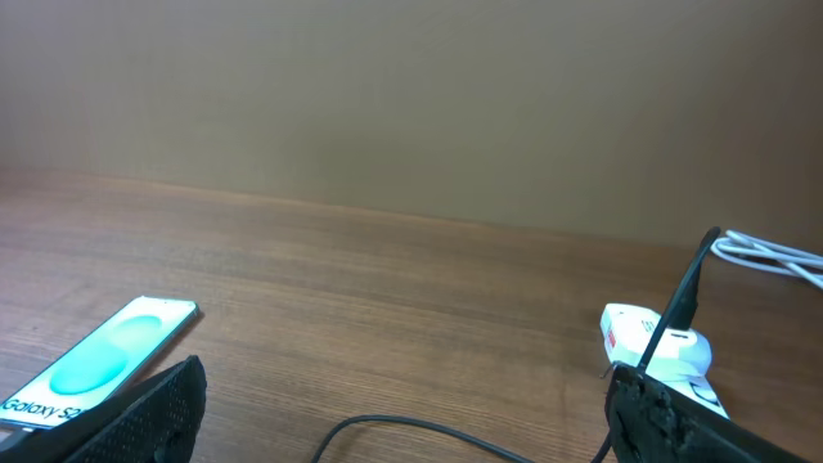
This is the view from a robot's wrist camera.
The phone at pixel (95, 368) — how far ahead of the fingertips along the approach axis, in mm?
Answer:
175 mm
Please say if the phone at pixel (95, 368) is on the left or right of the tool.
Answer:
Left
